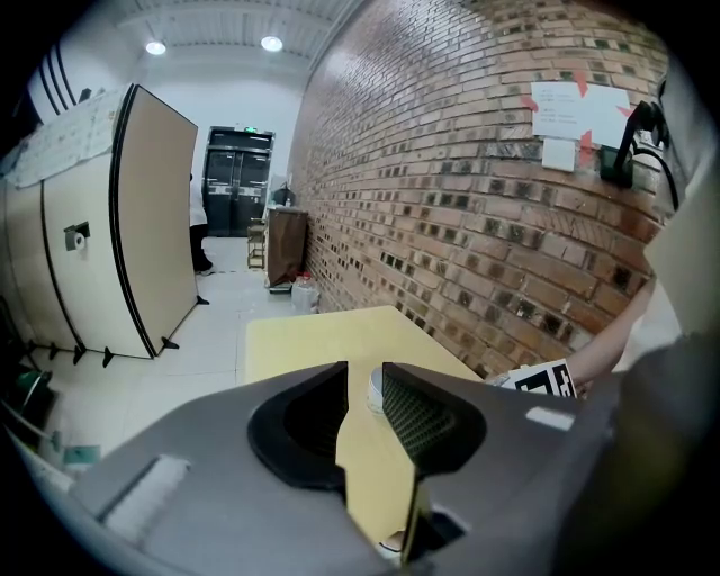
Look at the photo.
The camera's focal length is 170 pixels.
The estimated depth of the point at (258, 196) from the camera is 165.5 in.
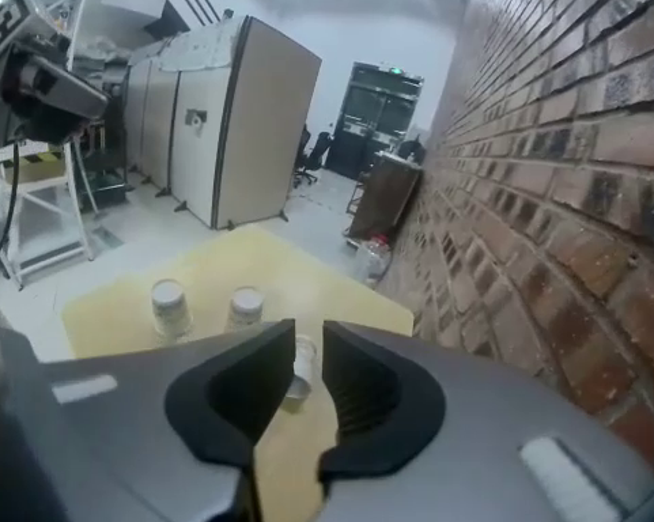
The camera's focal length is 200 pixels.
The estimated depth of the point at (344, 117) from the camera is 183.4 in.
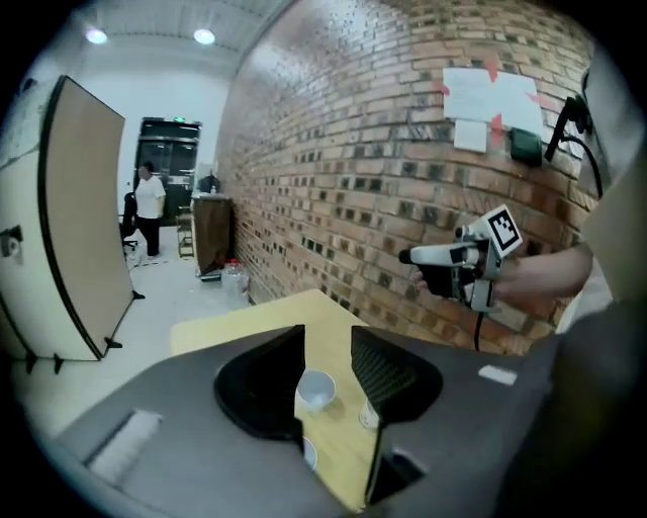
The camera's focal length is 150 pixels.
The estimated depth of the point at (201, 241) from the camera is 55.3 in.
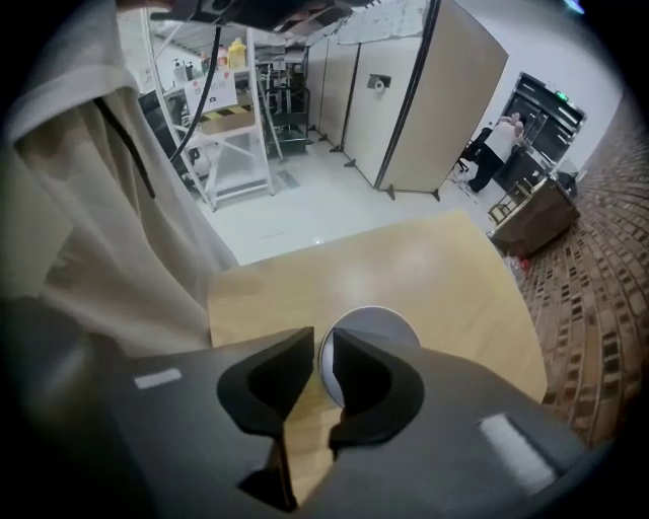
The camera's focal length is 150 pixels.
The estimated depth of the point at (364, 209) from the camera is 54.0 in.
